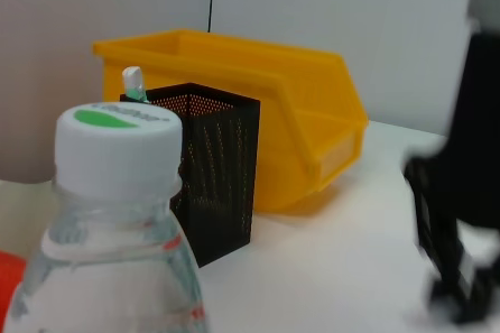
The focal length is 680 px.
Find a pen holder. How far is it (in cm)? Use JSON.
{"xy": [211, 160], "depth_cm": 45.2}
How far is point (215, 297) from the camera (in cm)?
43.1
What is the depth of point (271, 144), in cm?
54.0
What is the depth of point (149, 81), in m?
0.58
